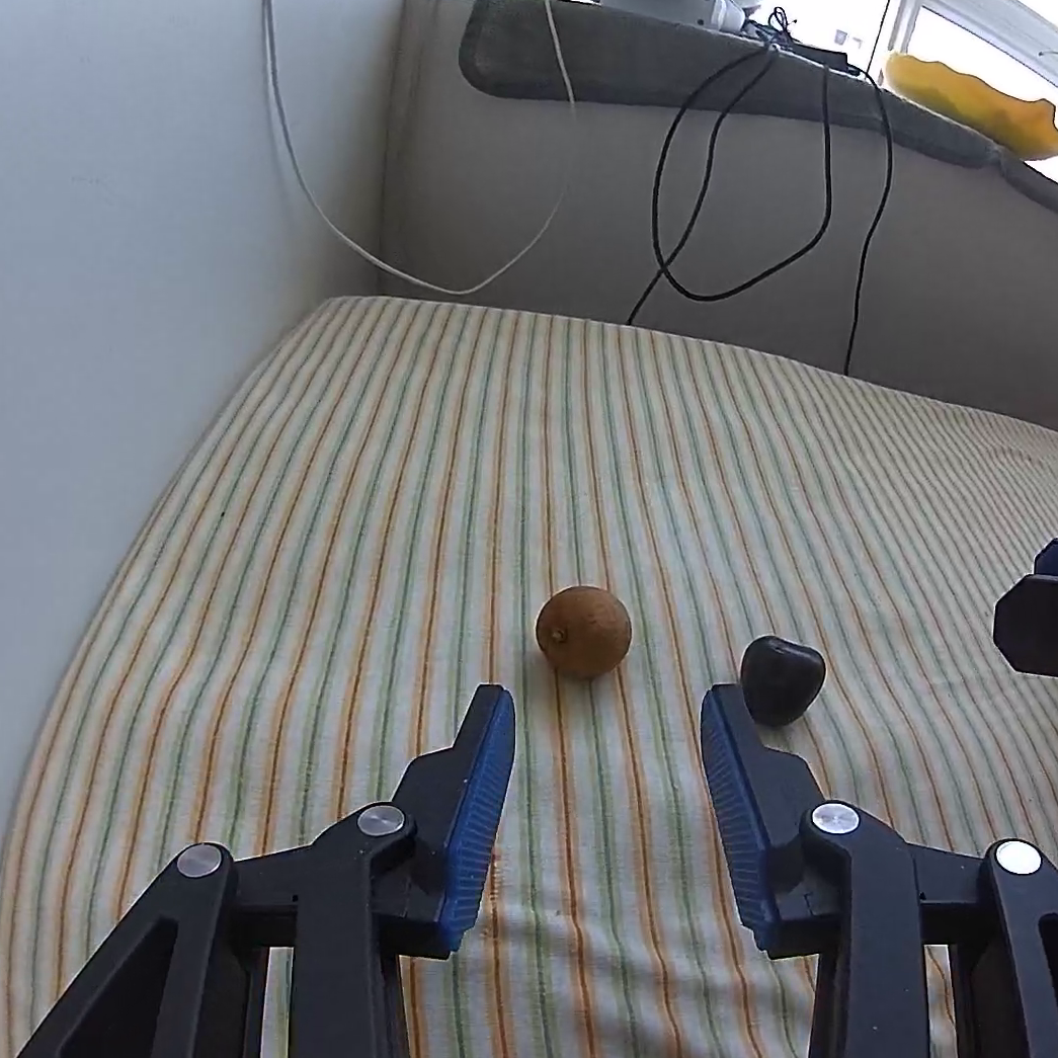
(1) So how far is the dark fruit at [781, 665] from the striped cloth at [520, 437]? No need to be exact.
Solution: Looks like 14 cm.
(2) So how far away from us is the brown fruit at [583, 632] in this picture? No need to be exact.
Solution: About 16 cm from the camera.
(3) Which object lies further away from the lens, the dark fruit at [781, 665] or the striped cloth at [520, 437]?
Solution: That would be the striped cloth.
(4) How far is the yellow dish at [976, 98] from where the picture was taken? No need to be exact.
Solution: The yellow dish at [976, 98] sits about 35 cm away.
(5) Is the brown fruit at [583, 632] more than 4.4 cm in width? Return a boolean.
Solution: False
